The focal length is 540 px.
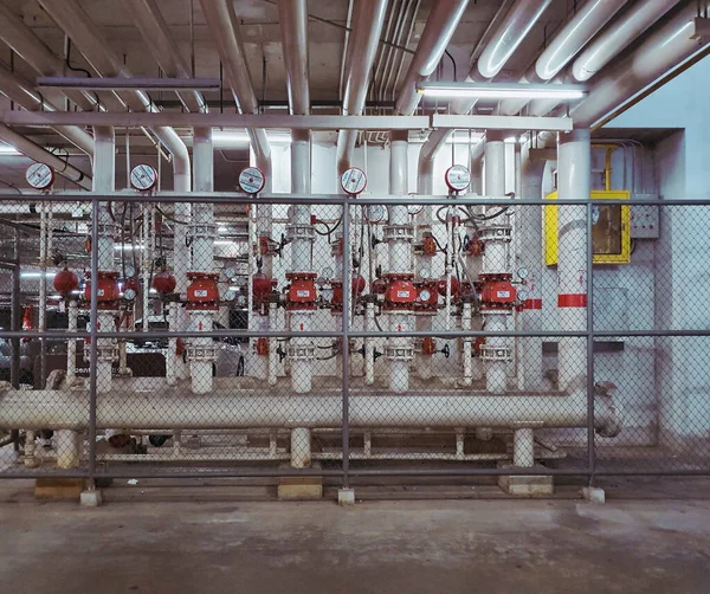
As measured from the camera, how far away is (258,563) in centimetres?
342

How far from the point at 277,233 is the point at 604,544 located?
495 centimetres

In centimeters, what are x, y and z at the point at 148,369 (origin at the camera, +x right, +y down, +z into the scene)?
(-349, 123, 914)

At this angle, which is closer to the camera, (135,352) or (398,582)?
(398,582)

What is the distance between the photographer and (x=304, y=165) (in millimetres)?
5941

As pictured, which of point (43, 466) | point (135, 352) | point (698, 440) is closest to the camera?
point (43, 466)

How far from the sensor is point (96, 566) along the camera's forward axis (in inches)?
133

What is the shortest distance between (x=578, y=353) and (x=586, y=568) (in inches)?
94.0

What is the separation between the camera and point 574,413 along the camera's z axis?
15.8ft

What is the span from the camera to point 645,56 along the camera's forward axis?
441 cm

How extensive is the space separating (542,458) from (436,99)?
400cm

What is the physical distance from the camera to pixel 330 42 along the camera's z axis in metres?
5.93

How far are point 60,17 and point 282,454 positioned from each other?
3.94m

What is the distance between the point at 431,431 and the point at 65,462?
10.7 feet

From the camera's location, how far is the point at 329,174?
7453 millimetres

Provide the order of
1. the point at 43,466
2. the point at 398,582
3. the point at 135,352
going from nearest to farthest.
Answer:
the point at 398,582 < the point at 43,466 < the point at 135,352

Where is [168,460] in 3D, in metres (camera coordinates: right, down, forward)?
(-1.68, 1.48, 4.87)

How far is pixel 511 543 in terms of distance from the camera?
3.72m

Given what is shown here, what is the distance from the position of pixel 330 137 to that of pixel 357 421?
4.31 m

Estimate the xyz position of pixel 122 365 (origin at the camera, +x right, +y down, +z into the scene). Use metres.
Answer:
(-2.36, 0.69, 5.50)

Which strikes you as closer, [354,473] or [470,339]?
[354,473]

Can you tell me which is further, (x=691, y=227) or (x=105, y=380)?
(x=691, y=227)

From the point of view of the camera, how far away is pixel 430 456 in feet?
16.0
